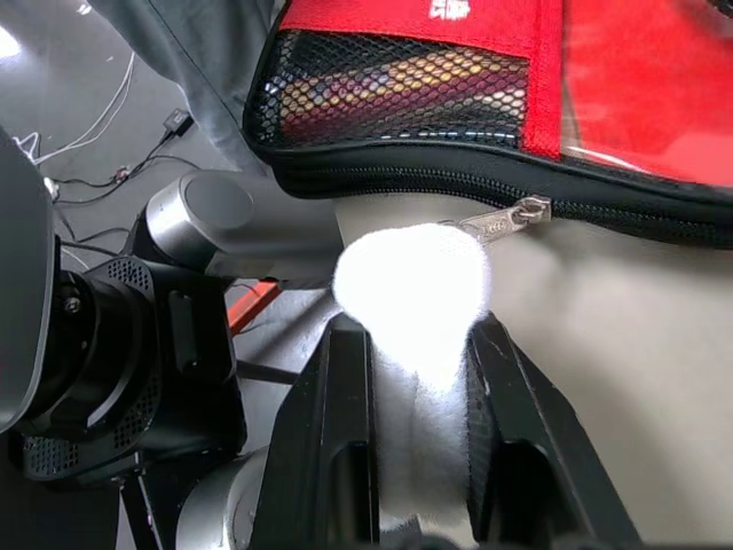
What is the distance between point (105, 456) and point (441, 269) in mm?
244

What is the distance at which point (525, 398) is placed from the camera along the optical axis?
0.067m

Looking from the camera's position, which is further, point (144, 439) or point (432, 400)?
point (144, 439)

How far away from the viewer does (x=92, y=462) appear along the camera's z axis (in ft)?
0.806

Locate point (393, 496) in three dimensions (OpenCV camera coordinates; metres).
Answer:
(0.005, 0.038, 0.077)

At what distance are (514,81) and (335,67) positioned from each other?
0.249 ft

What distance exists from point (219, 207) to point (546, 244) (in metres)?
0.284

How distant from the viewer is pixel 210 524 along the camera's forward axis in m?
0.248

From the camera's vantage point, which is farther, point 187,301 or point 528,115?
point 187,301

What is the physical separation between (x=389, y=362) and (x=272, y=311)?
0.990m

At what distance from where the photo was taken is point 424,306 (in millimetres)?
81

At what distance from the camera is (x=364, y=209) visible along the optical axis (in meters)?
0.182

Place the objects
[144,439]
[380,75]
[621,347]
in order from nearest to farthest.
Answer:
1. [621,347]
2. [380,75]
3. [144,439]

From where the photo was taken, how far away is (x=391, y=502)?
0.077 metres

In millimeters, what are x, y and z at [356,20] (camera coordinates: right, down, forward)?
(-2, -108, 190)

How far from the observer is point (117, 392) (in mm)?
242

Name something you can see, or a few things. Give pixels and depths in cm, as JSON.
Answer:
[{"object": "case", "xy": [401, 172], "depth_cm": 16.4}]

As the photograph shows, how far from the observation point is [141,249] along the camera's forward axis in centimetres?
35.7
